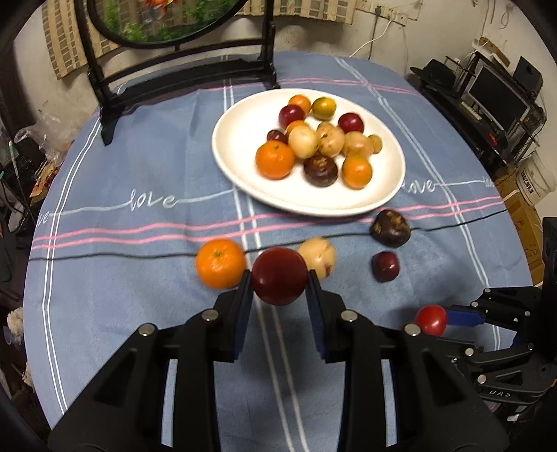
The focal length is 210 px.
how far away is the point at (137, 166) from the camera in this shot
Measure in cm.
25.2 cm
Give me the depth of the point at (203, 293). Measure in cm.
18.4 cm
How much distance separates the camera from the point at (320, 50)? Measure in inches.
32.4 in
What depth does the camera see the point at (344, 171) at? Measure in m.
0.232 m
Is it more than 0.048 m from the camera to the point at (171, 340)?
yes
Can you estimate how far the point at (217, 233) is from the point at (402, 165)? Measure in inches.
9.5 in
